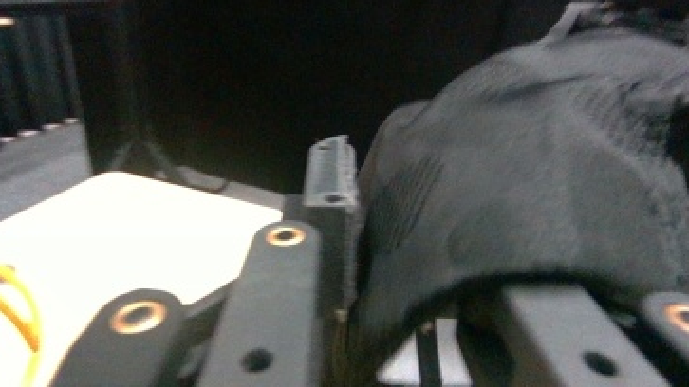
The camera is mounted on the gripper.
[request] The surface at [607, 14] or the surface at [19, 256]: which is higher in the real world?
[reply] It's the surface at [607, 14].
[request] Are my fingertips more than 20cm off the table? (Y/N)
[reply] Y
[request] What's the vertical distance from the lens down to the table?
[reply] It's 31.6cm up.
